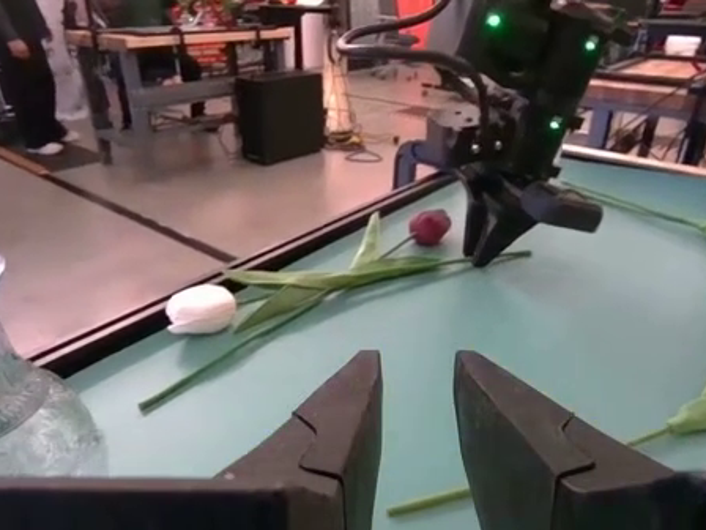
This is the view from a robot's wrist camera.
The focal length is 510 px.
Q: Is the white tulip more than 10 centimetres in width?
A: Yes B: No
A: B
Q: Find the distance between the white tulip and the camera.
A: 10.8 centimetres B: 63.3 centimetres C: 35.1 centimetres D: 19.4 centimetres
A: C
